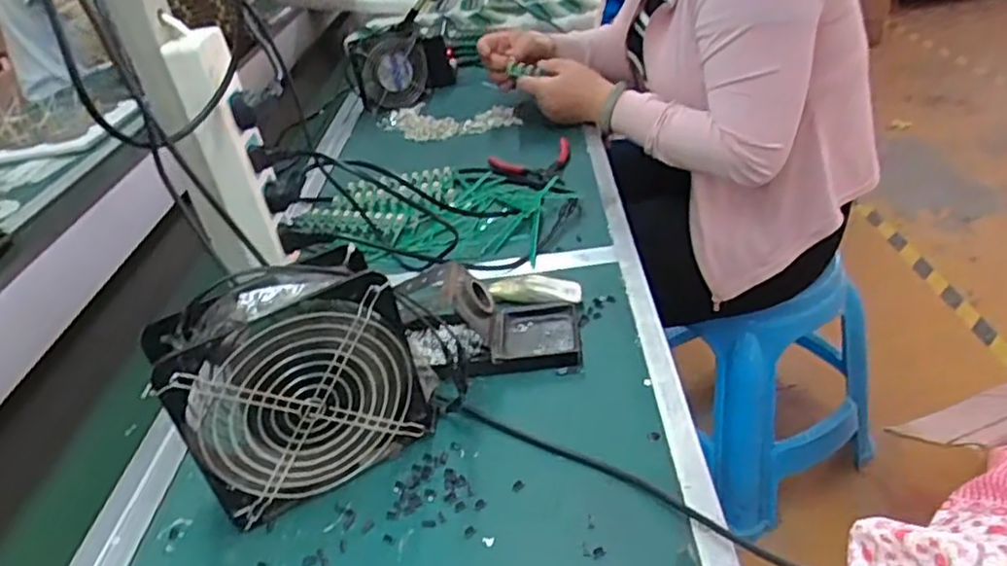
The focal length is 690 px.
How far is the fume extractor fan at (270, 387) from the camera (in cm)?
46.5
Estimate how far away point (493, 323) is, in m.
0.53
